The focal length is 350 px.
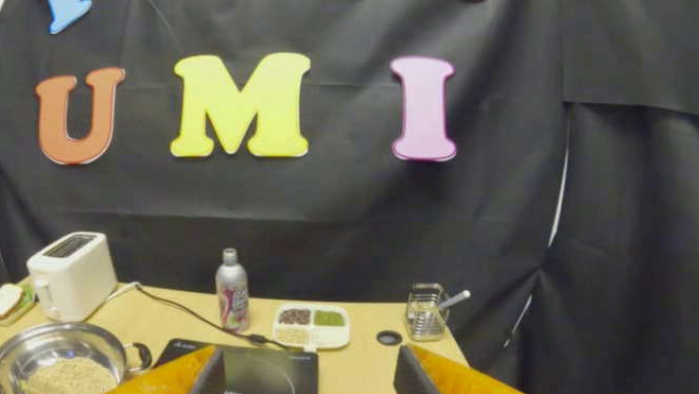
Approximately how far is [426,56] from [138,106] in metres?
0.768

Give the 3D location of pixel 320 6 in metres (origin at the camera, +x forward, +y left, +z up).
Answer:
(0.784, 0.057, 0.580)

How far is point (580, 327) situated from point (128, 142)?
130.8 cm

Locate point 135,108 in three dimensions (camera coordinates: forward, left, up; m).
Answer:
(0.752, 0.556, 0.280)

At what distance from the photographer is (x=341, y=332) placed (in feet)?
2.096

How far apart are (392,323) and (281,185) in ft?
1.484

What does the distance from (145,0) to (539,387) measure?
1711mm

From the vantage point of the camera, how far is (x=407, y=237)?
86.9cm

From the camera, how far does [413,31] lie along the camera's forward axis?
0.808 meters

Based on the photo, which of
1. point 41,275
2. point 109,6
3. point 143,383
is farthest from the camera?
point 109,6

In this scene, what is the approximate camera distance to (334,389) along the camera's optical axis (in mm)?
480

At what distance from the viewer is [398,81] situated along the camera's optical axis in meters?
0.816

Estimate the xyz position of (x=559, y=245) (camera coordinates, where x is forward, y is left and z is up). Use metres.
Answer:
(0.814, -0.591, -0.138)

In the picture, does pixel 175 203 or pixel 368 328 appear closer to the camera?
pixel 368 328

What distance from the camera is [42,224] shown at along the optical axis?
2.407ft

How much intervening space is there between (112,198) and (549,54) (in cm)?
132.4

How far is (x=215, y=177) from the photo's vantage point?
0.807 meters

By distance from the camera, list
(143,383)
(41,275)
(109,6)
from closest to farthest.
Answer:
(143,383) < (41,275) < (109,6)

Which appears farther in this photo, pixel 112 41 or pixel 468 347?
pixel 468 347

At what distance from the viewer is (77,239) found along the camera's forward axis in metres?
0.628

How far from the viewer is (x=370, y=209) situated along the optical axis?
851 millimetres

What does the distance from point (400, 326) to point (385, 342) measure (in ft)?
0.232

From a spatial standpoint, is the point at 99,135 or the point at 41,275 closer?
the point at 41,275
